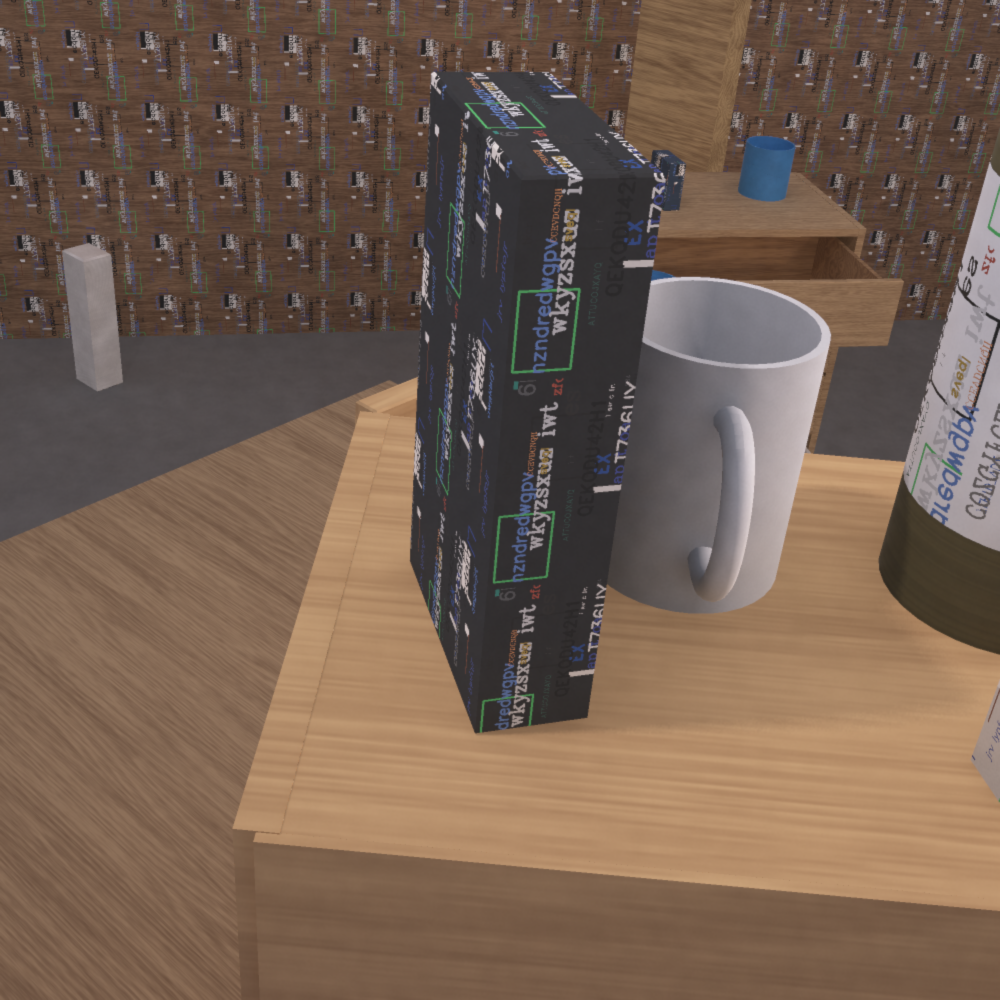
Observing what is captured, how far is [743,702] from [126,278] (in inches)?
115.79

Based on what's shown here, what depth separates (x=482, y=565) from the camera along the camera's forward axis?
36.9 centimetres

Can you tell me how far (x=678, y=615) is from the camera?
17.92 inches

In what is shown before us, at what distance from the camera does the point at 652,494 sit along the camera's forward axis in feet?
1.433

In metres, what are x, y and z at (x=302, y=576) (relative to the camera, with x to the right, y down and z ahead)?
(-0.186, 0.072, 1.213)

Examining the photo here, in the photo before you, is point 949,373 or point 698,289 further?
point 698,289

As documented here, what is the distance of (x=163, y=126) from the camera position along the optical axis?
2.949 m

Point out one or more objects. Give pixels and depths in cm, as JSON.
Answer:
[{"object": "mug", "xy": [693, 435], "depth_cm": 42.0}]

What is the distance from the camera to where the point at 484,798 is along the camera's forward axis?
0.374 metres

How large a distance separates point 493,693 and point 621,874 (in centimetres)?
6.7

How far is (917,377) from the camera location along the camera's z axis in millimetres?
3339

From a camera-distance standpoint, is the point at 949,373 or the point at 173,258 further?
the point at 173,258

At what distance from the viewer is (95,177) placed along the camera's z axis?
2.980 metres

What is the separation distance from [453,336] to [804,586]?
0.584 ft

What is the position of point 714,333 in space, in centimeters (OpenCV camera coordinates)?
(7.9, -6.1, 47.4)

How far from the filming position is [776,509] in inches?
17.51

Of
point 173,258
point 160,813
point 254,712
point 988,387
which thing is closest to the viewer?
point 988,387

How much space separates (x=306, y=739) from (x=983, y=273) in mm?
257
